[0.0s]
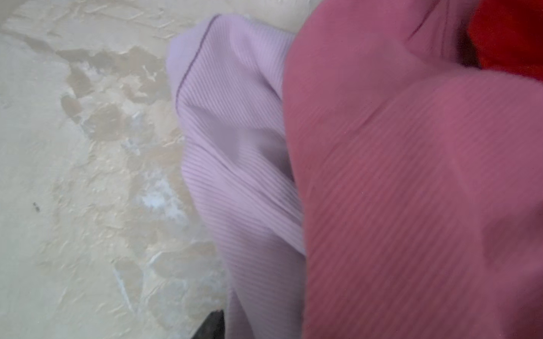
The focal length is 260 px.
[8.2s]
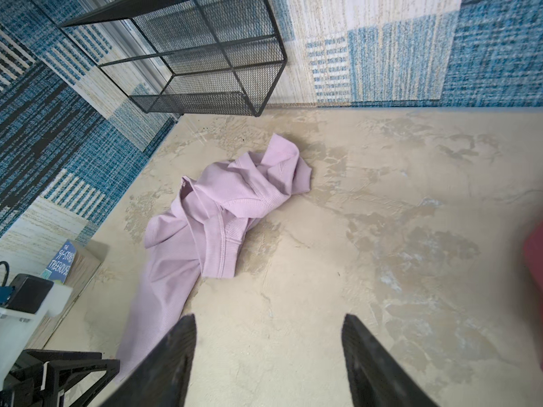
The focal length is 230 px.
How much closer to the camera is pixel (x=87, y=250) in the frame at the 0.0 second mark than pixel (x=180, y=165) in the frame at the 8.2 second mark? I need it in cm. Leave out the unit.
39.7
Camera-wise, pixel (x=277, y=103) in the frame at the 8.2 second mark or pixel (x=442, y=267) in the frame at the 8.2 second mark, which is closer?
pixel (x=442, y=267) in the frame at the 8.2 second mark
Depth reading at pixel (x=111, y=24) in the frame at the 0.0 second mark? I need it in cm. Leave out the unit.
14.6
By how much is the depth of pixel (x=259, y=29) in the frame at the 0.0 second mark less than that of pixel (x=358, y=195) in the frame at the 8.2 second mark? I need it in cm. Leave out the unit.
18.7
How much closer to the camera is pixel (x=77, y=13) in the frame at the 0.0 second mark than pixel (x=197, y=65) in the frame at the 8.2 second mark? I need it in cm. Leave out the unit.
34.6
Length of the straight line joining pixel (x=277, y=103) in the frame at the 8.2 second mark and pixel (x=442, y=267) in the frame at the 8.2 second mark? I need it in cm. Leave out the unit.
40.1
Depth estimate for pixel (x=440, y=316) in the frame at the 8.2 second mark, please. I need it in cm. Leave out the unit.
21.9
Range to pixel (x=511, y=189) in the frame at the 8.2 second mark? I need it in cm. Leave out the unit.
24.8
